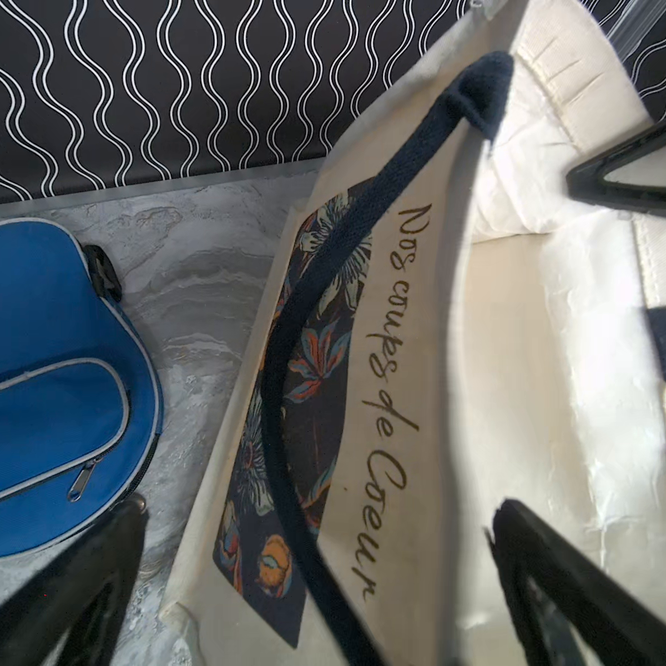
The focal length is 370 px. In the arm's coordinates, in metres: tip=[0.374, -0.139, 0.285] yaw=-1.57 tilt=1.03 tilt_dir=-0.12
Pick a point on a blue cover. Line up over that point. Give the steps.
Blue cover: at (29, 396)
Where the gripper would land: (263, 551)
Offset right in the image ≈ -0.196 m
Offset up in the image ≈ 0.098 m
Image right, in the arm's axes = (cos(yaw), sin(yaw)) = (cos(-1.57), sin(-1.57)) = (0.001, -1.000)
Image up, in the arm's axes = (-sin(yaw), cos(yaw)) = (1.000, 0.001)
Move = offset right × image right + offset up × image up = -0.196 × (0.001, -1.000) + 0.098 × (1.000, 0.001) = (0.098, 0.196) m
New position = tip + move = (0.374, -0.139) + (0.098, 0.196) = (0.472, 0.057) m
Distance to move = √(0.098² + 0.196²) = 0.219 m
Lined up before the move (within 0.02 m)? 0.219 ≥ 0.02, so no
